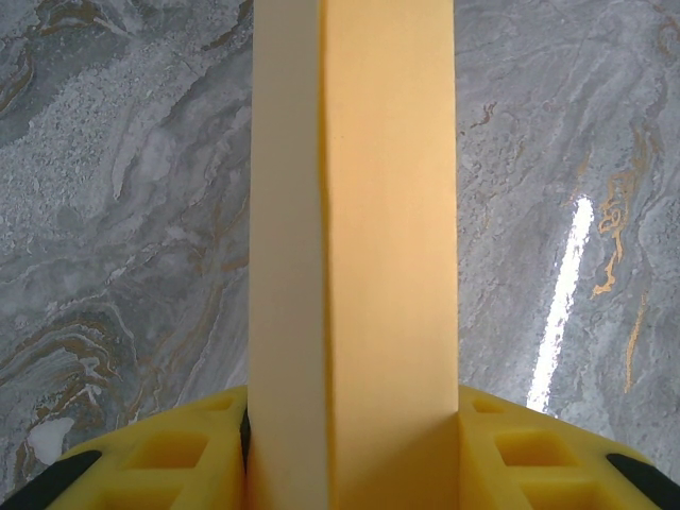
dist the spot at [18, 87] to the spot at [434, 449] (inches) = 9.5
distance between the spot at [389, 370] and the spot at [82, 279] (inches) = 6.7
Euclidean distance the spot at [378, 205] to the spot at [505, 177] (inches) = 5.0
